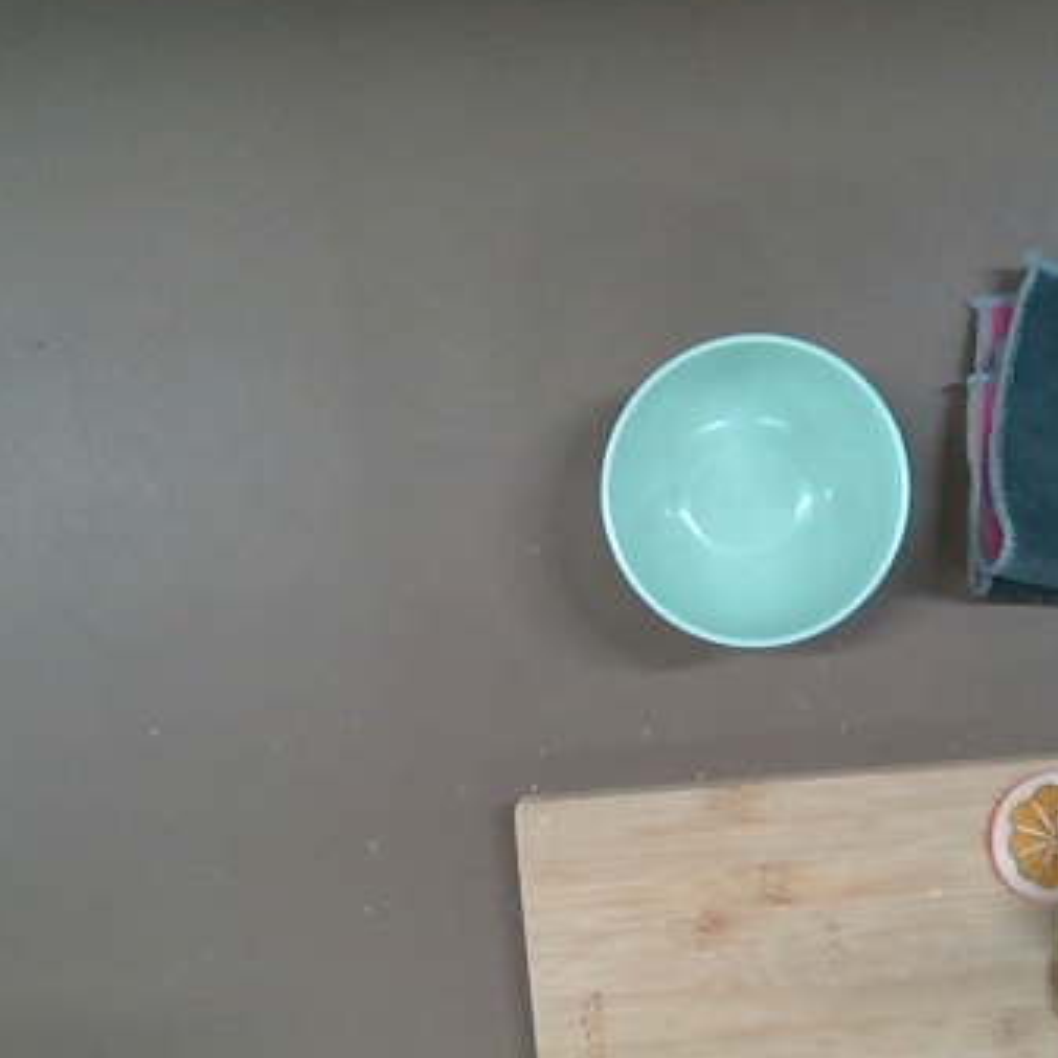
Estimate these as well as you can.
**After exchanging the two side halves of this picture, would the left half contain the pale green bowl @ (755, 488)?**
yes

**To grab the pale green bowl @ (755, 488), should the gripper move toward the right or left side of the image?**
right

